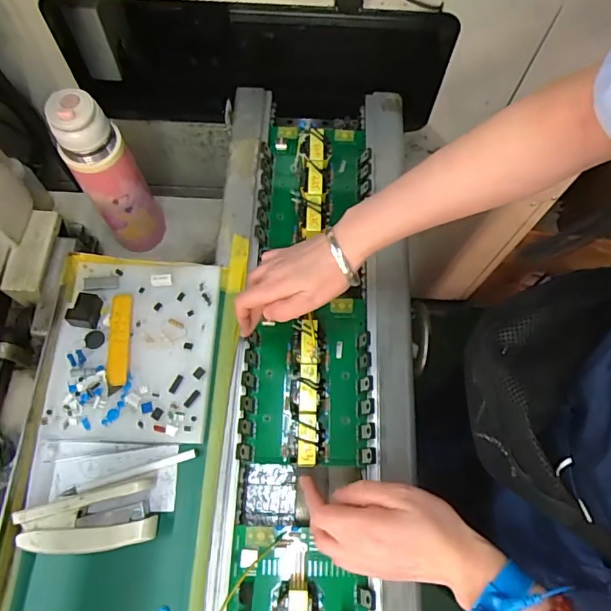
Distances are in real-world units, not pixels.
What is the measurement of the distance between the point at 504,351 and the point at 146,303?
35.7 centimetres

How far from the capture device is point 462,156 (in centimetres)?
37.6

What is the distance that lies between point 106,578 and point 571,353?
0.45 meters

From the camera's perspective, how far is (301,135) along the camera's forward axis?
2.034ft

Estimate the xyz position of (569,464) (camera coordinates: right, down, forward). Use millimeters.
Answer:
(205, 123, 374)

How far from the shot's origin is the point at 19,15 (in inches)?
21.62

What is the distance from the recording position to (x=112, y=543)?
416 mm

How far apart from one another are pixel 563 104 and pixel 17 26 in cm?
59.4

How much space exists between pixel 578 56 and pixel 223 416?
23.67 inches

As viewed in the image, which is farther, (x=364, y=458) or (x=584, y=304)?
(x=364, y=458)

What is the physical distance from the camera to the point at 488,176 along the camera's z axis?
365 millimetres

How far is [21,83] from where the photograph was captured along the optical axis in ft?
2.10

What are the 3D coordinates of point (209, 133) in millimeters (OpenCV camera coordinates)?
(-143, -255, 716)

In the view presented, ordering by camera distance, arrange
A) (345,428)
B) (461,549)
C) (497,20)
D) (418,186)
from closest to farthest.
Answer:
1. (461,549)
2. (418,186)
3. (345,428)
4. (497,20)

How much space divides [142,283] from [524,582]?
43.2cm

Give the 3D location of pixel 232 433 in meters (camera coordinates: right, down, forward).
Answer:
(-0.070, 0.124, 0.466)

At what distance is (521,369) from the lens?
0.40m

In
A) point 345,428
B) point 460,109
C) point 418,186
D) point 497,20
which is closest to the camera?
point 418,186

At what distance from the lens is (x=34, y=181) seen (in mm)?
658

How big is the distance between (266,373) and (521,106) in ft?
1.09

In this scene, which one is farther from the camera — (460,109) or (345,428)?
(460,109)

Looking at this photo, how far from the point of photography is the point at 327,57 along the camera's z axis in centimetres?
94.2

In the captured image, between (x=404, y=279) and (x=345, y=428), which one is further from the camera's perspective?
(x=404, y=279)
